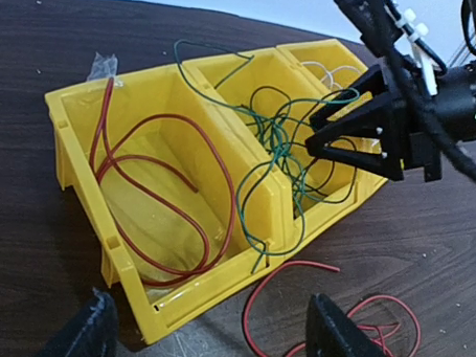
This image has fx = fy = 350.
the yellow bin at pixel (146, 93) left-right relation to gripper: left
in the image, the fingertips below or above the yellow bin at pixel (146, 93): below
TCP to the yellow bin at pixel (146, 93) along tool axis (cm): 21
